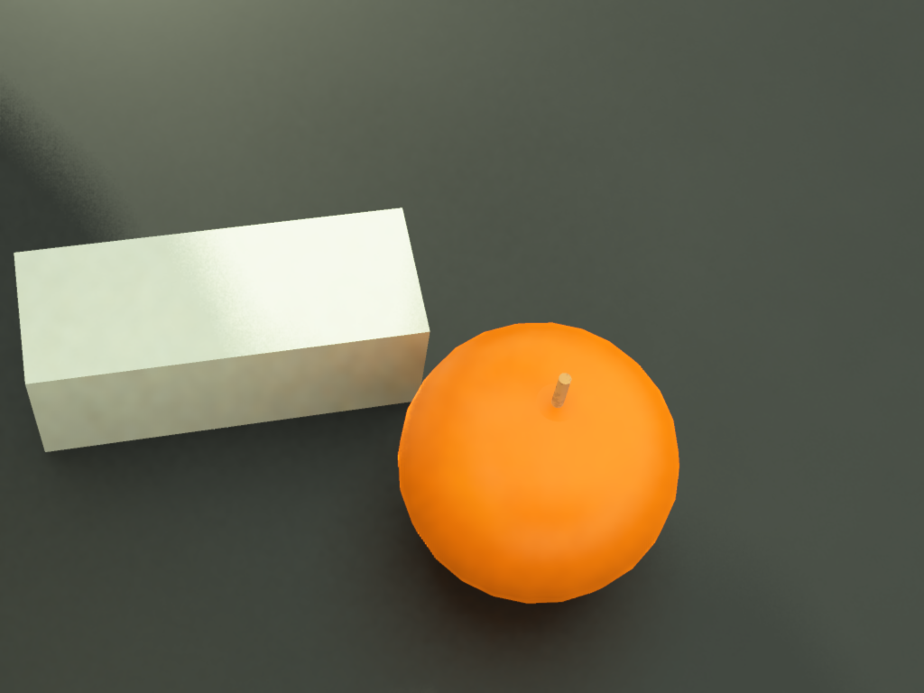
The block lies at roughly 34.8 cm from the camera.
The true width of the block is 4.6 cm.
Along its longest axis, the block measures 8.6 cm.
